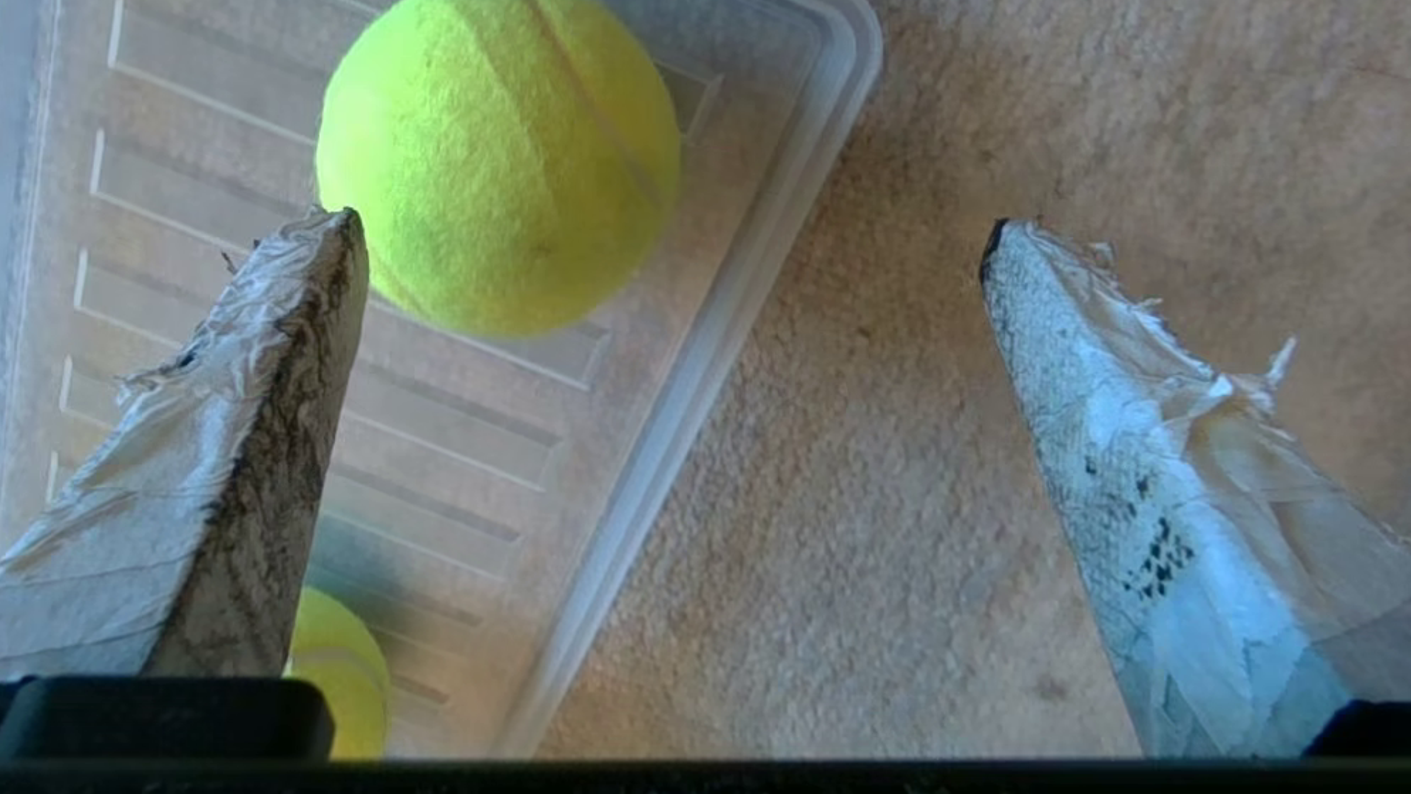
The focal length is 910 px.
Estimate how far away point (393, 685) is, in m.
0.27
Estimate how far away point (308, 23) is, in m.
0.20
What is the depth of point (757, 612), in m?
0.24
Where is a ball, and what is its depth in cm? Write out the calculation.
Location: (497, 152)
Edge pixels: (380, 16), (616, 292)
Apparent size = sqrt((616 - 380)^2 + (292 - 16)^2) = 363 px
Physical size: about 6.1 cm
Distance from the camera = focal length * physical size / apparent size = 910 * 6.1 / 363 = 15.3 cm
